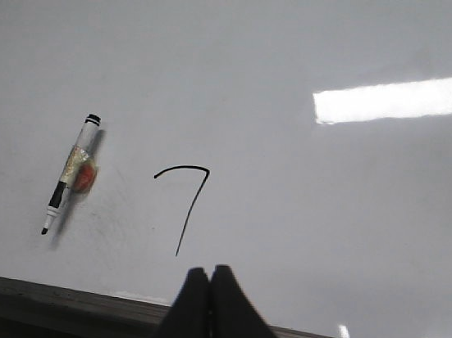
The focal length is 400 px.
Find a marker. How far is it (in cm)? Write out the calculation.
Location: (79, 155)
Endpoints: (44, 234), (98, 117)
Apparent size = sqrt((98 - 44)^2 + (234 - 117)^2) = 129 px
True size: about 13.6 cm
Depth = focal length * true size / apparent size = 400 * 13.6 / 129 = 42.2 cm
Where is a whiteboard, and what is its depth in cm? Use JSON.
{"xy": [338, 221], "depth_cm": 32.0}
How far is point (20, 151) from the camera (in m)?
0.501
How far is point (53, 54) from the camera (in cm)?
53.1
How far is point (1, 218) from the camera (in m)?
0.479
